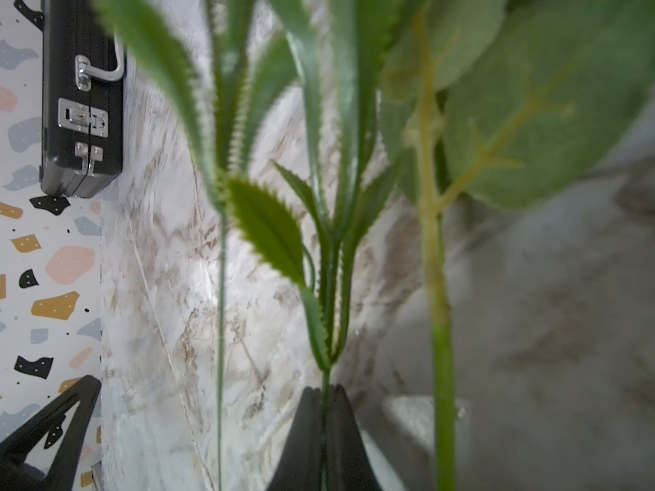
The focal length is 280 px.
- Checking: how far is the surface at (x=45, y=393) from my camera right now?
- 41.7 cm
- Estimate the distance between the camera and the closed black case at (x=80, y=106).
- 29.3 cm
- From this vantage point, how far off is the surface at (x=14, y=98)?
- 40.3 cm
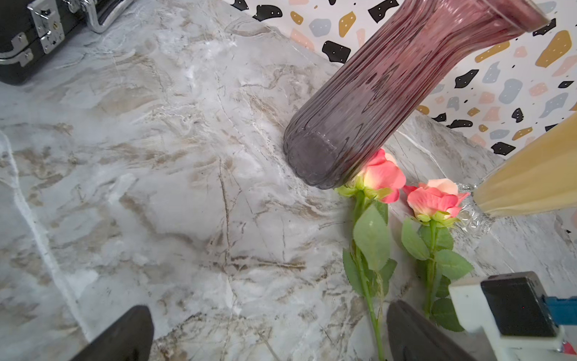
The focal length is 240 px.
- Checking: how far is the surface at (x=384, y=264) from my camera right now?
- 27.8 cm
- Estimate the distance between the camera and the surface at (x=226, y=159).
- 26.6 cm
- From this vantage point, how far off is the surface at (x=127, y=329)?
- 7.6 cm
